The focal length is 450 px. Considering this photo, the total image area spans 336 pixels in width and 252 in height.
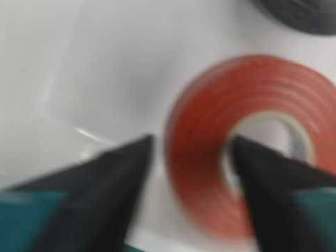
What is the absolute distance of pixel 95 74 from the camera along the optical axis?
8.21 inches

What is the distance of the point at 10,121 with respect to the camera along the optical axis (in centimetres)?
19.4

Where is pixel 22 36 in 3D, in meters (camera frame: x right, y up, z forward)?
(-0.059, 0.036, 0.184)

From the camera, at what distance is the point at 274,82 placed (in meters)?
0.142

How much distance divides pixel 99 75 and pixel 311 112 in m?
0.103

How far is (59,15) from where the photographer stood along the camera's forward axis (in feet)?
0.647

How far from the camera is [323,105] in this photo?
14.4cm

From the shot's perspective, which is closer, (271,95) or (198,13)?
(271,95)

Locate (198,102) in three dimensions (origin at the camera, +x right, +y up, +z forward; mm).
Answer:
(10, 8, 144)

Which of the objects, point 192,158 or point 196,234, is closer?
point 192,158

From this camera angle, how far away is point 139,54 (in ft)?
0.675

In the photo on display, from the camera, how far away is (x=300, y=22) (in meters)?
0.183

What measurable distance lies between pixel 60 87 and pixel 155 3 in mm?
59

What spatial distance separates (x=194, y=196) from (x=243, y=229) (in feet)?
0.070

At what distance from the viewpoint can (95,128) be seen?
0.702 feet

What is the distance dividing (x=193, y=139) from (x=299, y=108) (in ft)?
0.118

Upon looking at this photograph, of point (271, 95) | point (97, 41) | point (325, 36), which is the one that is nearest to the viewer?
point (271, 95)
